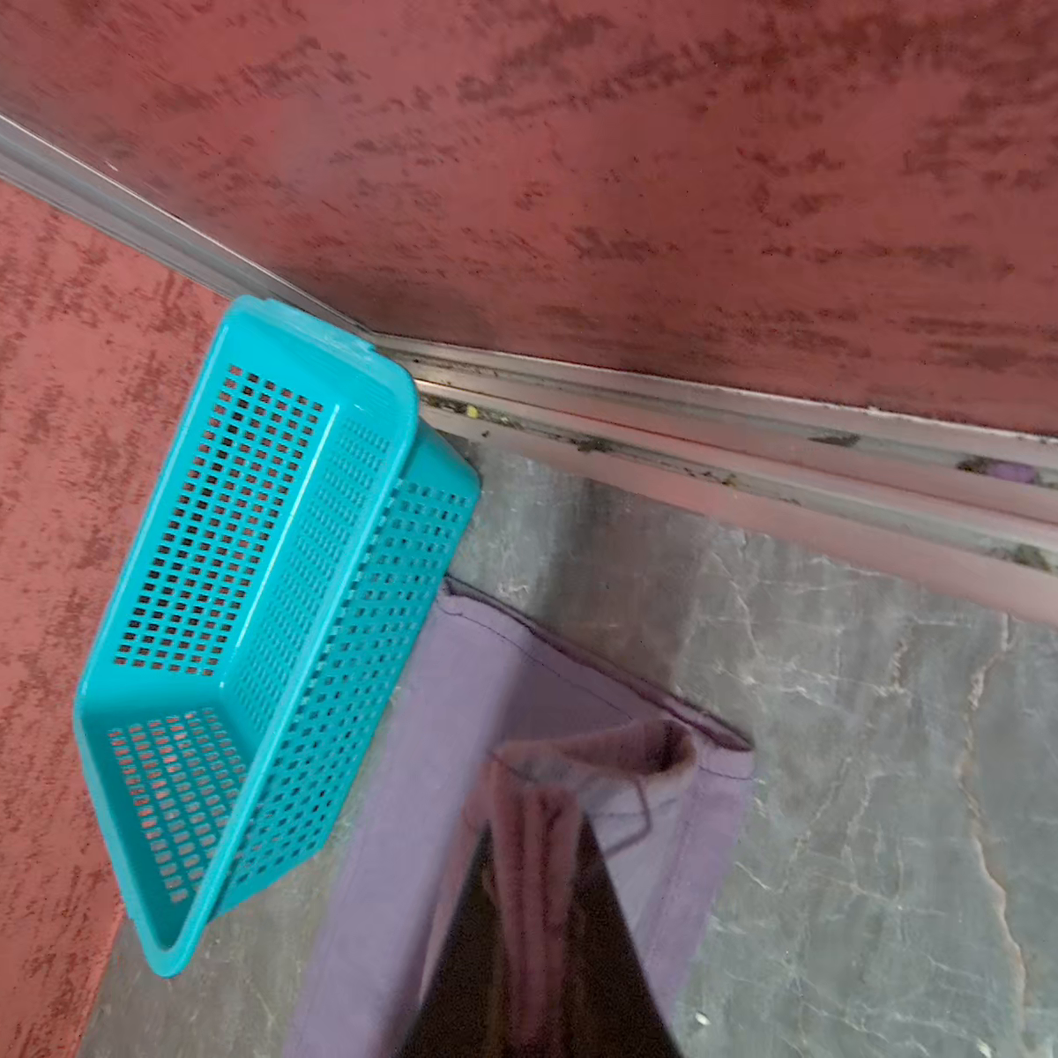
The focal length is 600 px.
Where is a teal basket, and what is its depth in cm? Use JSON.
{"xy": [315, 497], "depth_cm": 51.5}
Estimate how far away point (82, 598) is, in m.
0.510
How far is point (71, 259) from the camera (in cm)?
45.3
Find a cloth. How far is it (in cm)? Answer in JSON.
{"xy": [496, 685], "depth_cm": 36.1}
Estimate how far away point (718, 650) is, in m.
0.288
